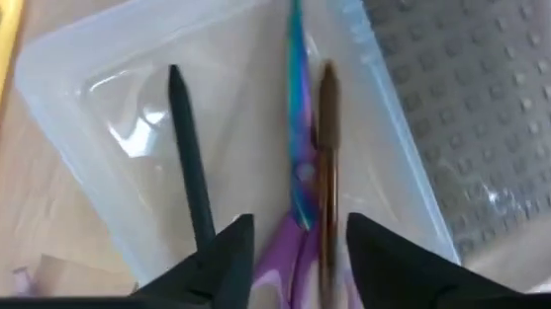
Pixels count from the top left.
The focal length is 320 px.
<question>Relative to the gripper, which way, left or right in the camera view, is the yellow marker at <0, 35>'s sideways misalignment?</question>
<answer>left</answer>
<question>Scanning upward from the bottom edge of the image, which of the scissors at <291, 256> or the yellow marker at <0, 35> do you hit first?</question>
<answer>the scissors</answer>
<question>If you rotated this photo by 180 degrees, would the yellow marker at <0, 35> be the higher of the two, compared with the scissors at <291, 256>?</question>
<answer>no</answer>
